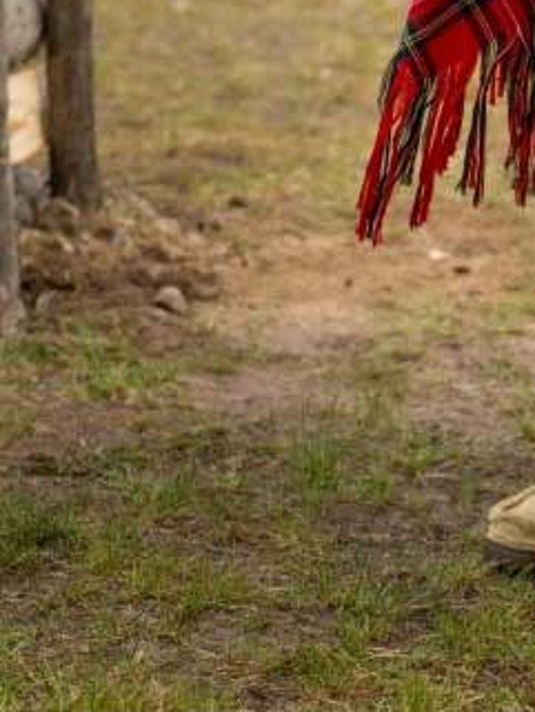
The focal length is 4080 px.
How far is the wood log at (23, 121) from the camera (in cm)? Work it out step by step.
Edge pixels: (25, 68), (26, 161)
Physical span ≈ 19.7 cm
Span in the image = √((26 − 25)² + (161 − 68)²) = 93 px
Depth = focal length × physical span / span in the image = 4080 × 19.7 / 93 = 864.3 cm
